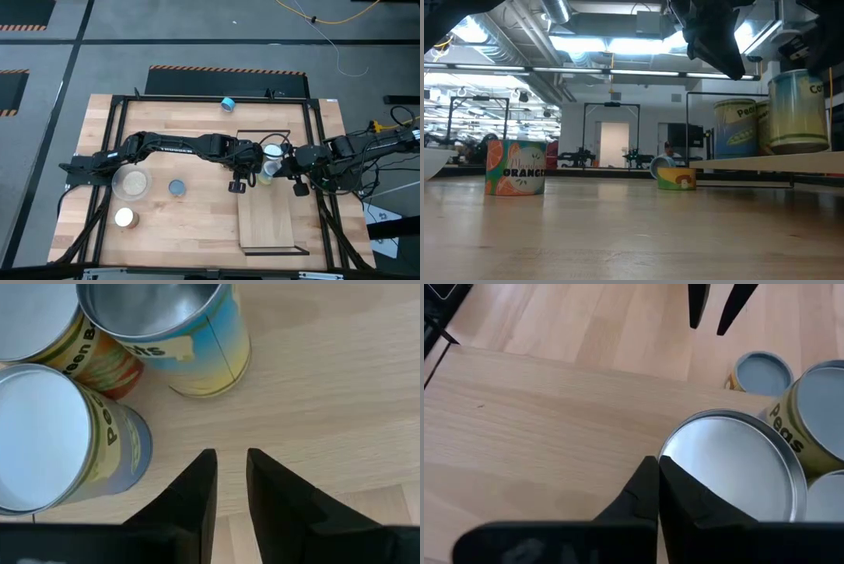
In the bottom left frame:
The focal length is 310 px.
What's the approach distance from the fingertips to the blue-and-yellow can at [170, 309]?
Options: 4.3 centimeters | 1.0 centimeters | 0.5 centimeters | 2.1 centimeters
4.3 centimeters

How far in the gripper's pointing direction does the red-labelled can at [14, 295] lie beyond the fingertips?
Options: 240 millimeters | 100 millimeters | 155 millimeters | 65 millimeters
65 millimeters

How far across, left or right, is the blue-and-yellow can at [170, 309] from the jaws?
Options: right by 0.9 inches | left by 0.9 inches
left by 0.9 inches

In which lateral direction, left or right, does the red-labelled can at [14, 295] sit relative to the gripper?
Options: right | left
left

